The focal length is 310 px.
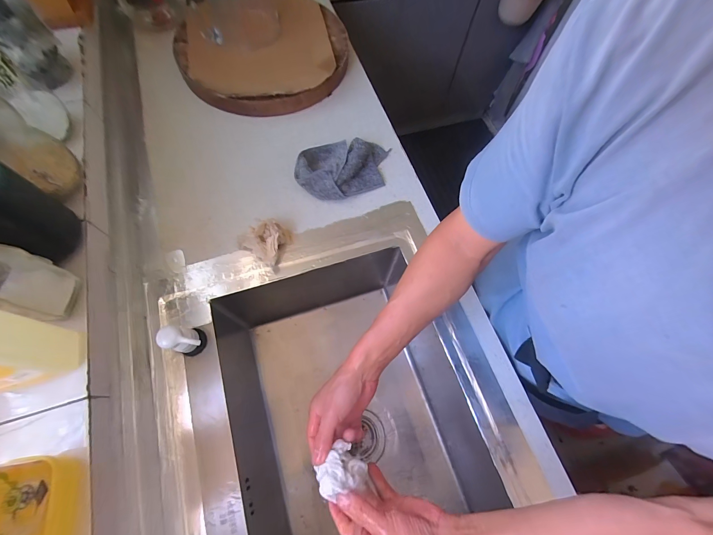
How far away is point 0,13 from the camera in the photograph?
0.437 meters

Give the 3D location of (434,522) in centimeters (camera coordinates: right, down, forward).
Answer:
(8.3, 27.2, 33.4)

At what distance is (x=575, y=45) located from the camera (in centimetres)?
17.9

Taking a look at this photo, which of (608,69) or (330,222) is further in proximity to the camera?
(330,222)

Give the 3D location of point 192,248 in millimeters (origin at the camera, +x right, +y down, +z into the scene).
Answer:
(-294, -35, 562)

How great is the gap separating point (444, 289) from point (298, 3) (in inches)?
33.82

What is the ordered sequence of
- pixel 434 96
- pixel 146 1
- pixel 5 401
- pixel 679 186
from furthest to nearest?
pixel 434 96 > pixel 146 1 > pixel 5 401 > pixel 679 186

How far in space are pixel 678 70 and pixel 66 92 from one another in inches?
29.19

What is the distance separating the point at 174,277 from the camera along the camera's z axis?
53.7cm

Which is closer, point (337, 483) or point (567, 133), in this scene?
point (567, 133)

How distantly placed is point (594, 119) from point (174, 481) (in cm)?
59.3

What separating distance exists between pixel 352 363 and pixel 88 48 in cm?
78.1

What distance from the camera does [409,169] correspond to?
0.646m

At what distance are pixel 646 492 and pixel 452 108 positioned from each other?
5.125ft

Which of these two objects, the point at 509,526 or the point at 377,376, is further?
the point at 377,376

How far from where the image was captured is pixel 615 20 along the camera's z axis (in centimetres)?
16.2

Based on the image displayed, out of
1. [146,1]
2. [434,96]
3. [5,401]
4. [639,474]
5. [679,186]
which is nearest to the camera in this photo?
[679,186]

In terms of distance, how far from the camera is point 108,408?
398 mm

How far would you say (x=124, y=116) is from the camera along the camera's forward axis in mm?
619

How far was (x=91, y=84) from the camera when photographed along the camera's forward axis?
0.569 m

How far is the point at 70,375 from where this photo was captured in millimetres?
370

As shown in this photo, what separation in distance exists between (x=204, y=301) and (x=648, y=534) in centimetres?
58.1

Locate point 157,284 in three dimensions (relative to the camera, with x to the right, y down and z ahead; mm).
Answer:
(-336, 29, 529)
